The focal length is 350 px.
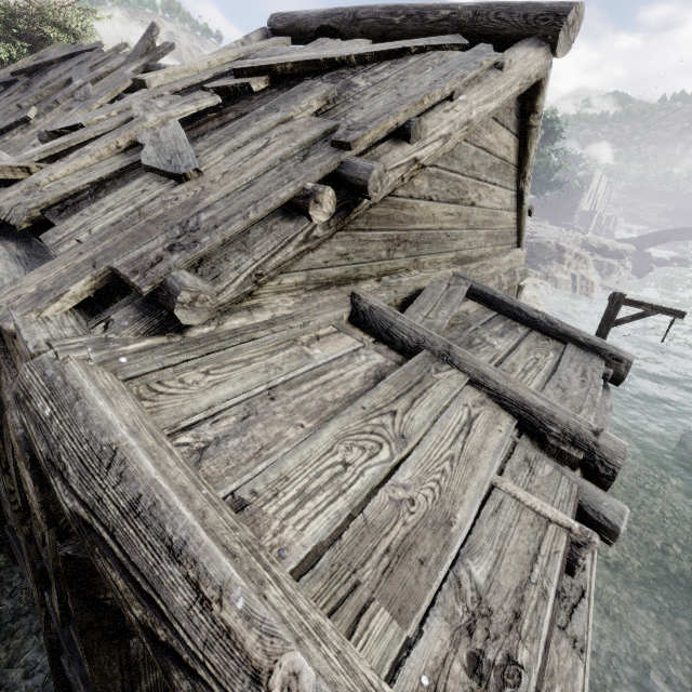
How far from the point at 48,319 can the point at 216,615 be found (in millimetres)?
1704

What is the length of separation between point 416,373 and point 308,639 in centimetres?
171

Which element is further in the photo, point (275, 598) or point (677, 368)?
point (677, 368)

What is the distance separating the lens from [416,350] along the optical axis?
9.08 ft

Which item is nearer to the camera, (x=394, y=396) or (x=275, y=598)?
(x=275, y=598)

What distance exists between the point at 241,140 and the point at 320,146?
0.62 metres

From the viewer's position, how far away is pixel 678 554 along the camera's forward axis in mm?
9047

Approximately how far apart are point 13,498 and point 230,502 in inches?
145

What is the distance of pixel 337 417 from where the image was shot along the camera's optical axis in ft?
6.34

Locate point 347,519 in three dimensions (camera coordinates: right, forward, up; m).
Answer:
(0.01, 1.50, -0.75)

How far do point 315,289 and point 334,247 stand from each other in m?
0.37

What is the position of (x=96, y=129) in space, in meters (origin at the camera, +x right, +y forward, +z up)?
(-2.53, 3.52, 2.20)

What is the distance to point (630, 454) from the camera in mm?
12289

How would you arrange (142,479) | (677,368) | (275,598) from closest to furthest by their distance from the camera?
(275,598), (142,479), (677,368)

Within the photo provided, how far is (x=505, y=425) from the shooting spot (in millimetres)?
2316

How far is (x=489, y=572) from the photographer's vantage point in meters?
1.49

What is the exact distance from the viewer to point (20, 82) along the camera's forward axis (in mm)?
8547

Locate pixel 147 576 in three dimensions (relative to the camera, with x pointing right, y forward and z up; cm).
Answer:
(-61, 107, -71)

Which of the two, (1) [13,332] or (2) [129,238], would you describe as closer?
(1) [13,332]

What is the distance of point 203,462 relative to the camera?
1534mm

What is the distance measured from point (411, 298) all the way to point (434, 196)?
1091 mm

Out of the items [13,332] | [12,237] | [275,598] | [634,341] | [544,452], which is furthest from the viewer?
[634,341]

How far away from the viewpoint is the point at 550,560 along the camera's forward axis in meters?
1.62
